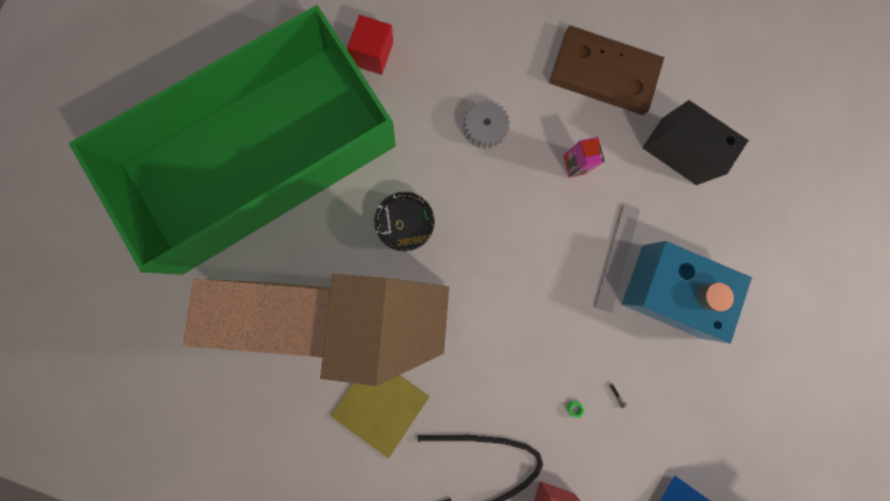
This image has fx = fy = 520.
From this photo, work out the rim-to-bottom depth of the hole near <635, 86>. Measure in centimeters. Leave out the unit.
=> 0.4
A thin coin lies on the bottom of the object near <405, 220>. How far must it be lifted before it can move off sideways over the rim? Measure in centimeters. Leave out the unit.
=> 1.8
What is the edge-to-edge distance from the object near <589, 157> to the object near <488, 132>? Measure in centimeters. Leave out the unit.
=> 6.0
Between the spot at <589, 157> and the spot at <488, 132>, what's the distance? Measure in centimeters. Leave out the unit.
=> 9.6
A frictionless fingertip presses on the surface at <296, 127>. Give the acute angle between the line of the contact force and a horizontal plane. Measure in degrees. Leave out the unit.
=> 90
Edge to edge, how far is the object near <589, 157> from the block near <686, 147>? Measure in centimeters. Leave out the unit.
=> 6.2
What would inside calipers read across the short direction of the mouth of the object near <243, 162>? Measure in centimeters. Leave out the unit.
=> 11.6
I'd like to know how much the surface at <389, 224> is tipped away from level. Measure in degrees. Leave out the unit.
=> 0
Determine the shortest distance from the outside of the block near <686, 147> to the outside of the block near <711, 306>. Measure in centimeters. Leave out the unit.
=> 7.7
